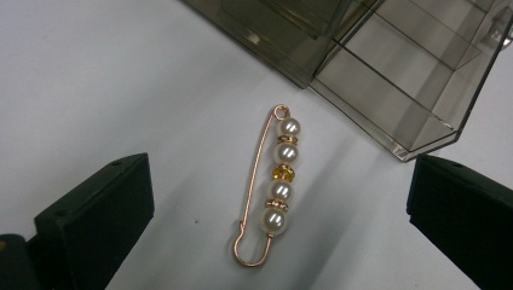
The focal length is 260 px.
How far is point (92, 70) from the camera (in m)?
0.130
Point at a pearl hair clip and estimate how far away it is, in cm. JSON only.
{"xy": [272, 220], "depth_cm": 10.7}
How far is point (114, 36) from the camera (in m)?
0.138
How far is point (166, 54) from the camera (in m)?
0.139
